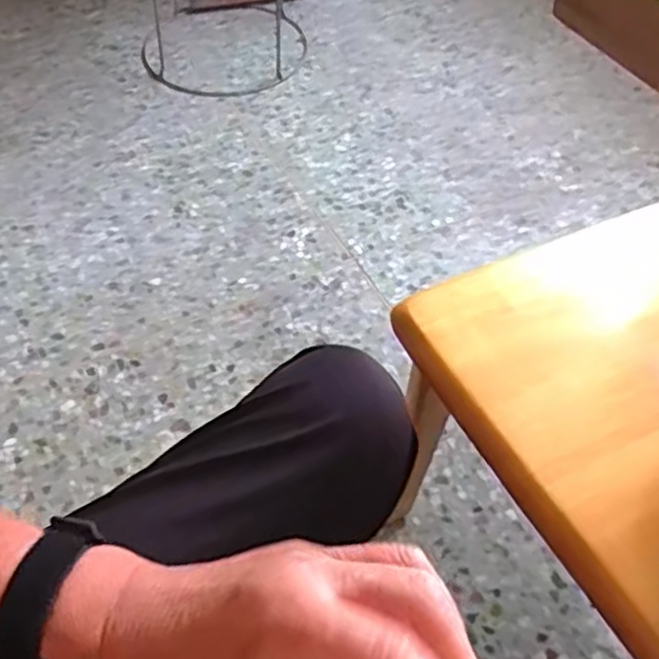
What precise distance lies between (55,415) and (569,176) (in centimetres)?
98.0

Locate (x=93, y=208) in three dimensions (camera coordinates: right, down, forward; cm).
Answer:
(-41.8, -21.3, 123.8)

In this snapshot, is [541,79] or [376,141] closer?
[376,141]

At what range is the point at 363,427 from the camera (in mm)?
453

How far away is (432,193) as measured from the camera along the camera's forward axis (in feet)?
4.268

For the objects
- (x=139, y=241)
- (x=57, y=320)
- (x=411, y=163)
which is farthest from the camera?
(x=411, y=163)

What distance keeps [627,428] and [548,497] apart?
86 mm

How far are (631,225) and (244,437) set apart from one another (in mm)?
393

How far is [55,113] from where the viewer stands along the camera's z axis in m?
1.416

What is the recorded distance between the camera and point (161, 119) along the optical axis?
1.424 meters

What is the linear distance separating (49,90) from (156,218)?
489 mm

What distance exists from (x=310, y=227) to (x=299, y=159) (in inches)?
7.36

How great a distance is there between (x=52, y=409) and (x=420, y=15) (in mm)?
1287

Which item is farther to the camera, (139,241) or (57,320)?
(139,241)

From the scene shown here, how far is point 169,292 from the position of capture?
114.3 cm

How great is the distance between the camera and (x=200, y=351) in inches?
42.79

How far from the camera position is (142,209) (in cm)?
124.5

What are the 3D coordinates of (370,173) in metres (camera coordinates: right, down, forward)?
(0.075, -0.289, 1.328)

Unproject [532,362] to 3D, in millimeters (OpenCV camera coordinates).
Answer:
(153, 23, 570)

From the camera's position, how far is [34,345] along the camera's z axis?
3.487ft

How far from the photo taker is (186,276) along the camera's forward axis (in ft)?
3.803

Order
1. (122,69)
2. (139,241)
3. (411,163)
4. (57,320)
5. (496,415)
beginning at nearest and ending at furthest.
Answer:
1. (496,415)
2. (57,320)
3. (139,241)
4. (411,163)
5. (122,69)

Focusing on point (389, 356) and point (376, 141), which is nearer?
point (389, 356)
